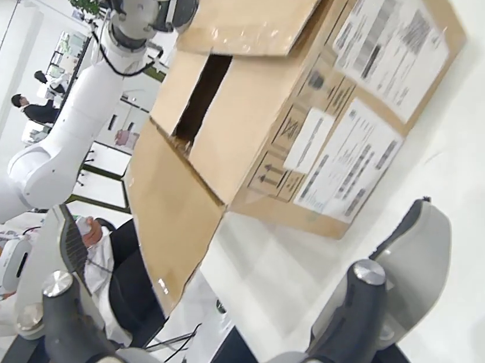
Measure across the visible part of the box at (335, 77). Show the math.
Physical span ≈ 43.9 cm
Opposite edges: (130, 166), (460, 24)
Span in pixels = √((460 - 130)² + (166 - 24)²) = 359 px
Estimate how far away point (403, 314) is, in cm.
7.7
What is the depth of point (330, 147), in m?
0.241
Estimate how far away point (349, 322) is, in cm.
6.8
